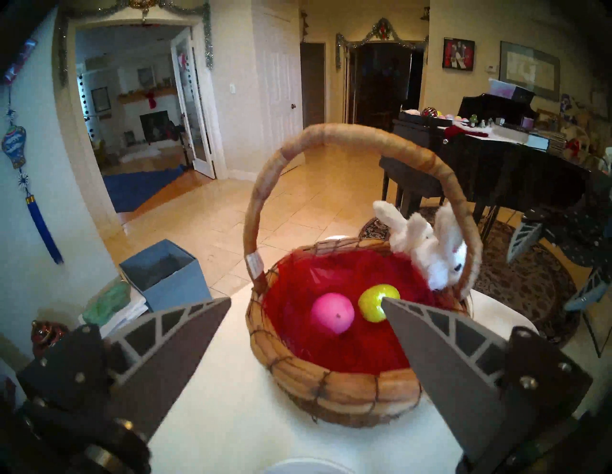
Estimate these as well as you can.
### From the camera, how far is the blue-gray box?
It's roughly 51.0 inches from the lens.

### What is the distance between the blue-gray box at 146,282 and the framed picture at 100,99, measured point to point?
~184.1 inches

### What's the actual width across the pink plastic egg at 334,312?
Roughly 1.5 inches.

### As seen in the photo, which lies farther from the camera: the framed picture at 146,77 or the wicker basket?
The framed picture.

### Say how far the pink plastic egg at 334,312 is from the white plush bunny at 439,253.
Roughly 4.9 inches in a straight line.

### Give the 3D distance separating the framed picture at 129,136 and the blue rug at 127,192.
It comes to 83.7 inches.

